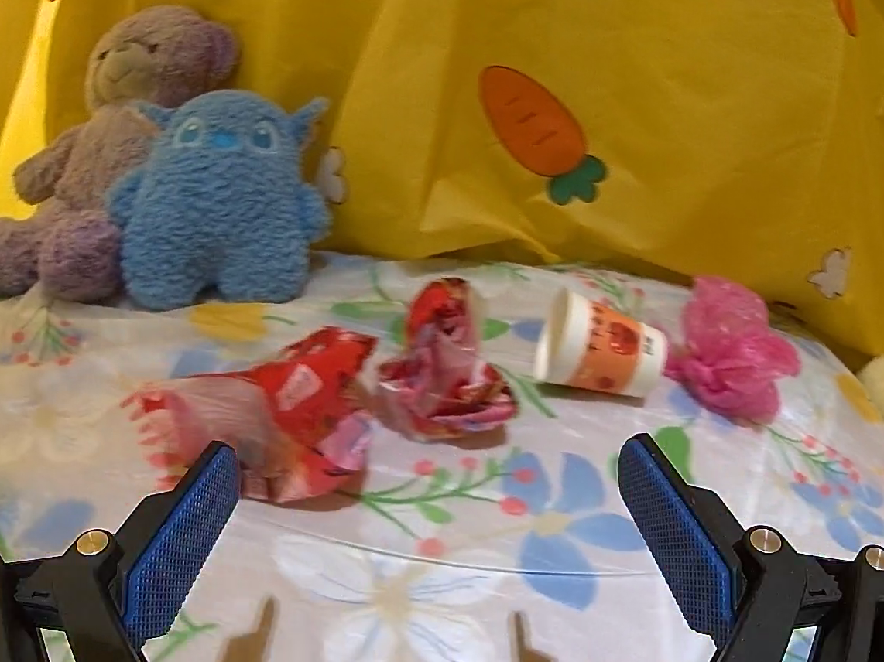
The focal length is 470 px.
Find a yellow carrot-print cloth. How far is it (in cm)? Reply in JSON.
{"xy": [764, 54], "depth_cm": 28.5}
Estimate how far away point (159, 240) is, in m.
0.330
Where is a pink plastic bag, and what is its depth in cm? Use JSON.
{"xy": [729, 361], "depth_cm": 30.1}
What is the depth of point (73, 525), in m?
0.168
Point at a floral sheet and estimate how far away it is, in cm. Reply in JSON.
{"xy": [467, 636], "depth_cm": 16.4}
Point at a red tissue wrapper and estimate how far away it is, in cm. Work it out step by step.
Pixel: (436, 393)
Edge pixels: (409, 307), (462, 435)
Size in pixels = √((462 - 409)² + (435 - 307)²) = 139 px
True size ≈ 7.9 cm
Distance from the camera = focal length · true size / size in pixels = 470 · 7.9 / 139 = 26.7 cm
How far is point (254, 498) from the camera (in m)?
0.214
